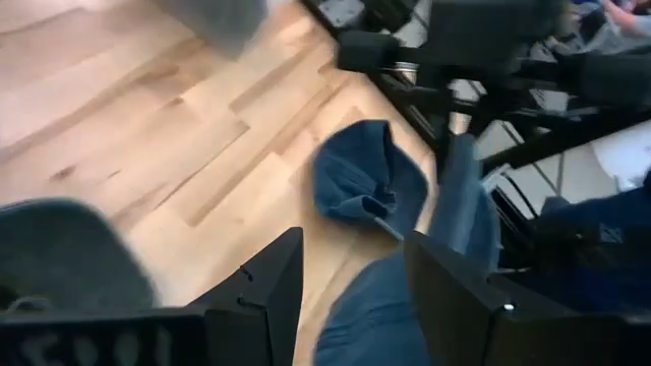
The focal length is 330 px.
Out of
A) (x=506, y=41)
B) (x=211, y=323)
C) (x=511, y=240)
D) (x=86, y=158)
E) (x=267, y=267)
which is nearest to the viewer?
(x=211, y=323)

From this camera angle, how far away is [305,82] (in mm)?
548

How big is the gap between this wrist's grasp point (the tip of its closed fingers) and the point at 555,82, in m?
0.182

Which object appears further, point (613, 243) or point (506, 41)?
point (613, 243)

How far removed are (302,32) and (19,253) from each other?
502 millimetres

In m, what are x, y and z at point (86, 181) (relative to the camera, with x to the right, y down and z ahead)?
(-0.248, -0.005, 0.334)

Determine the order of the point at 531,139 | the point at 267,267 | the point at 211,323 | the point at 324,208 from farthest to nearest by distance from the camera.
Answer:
1. the point at 531,139
2. the point at 324,208
3. the point at 267,267
4. the point at 211,323

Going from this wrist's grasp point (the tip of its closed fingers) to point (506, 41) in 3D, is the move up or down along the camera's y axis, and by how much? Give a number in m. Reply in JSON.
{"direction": "up", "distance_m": 0.097}

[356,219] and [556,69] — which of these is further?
[356,219]

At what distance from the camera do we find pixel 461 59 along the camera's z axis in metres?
0.199

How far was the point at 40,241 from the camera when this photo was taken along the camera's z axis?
0.281 m

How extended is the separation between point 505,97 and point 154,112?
1.228ft

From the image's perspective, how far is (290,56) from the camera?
0.549 metres

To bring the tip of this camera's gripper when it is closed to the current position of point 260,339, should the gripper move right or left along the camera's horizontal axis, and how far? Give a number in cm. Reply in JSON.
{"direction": "left", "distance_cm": 2.2}

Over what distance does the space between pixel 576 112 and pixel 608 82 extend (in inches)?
15.21

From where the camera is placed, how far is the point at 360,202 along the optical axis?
0.441 metres

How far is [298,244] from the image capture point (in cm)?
9.1

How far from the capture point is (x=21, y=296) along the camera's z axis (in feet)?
0.874

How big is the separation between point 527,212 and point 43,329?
0.880m

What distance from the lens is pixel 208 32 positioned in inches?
18.42

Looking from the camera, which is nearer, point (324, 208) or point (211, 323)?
point (211, 323)

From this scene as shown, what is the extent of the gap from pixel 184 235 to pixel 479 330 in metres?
0.361

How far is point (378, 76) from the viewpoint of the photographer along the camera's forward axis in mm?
634

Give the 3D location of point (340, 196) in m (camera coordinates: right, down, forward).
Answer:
(0.017, 0.015, 0.479)

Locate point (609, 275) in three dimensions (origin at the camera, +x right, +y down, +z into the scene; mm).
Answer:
(548, 173, 634)

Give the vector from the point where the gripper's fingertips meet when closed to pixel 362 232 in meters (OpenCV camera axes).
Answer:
(0.043, 0.052, 0.398)

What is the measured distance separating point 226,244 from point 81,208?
14.8 cm
